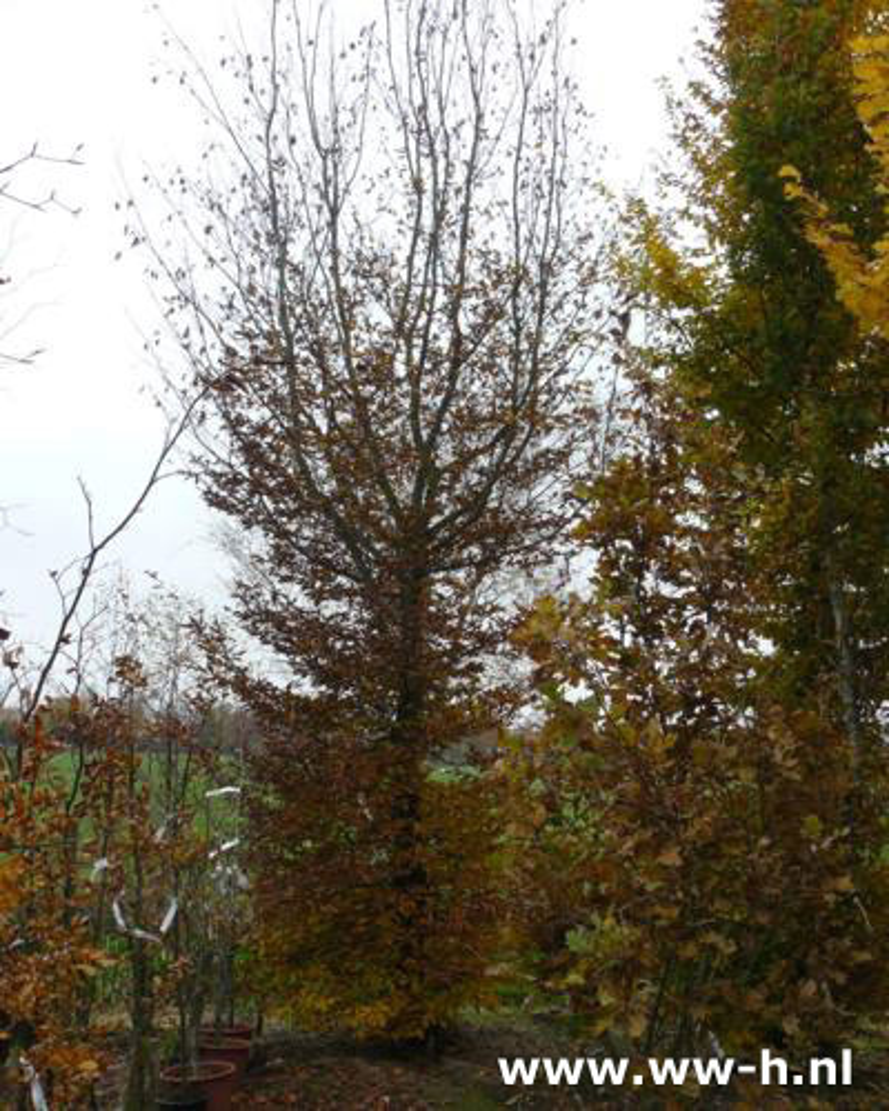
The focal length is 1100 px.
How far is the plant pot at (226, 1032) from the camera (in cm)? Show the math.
Endpoints: (198, 1034), (253, 1029)
Real size ≈ 35.0 cm
Apparent size = √((253 − 198)² + (1034 − 1029)²) = 55 px
Depth = focal length × real size / apparent size = 1100 × 35.0 / 55 = 700.0 cm
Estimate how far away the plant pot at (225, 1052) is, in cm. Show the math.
Endpoints: (198, 1049), (251, 1049)
Real size ≈ 30.5 cm
Apparent size = 251 − 198 = 53 px
Depth = focal length × real size / apparent size = 1100 × 30.5 / 53 = 633.0 cm
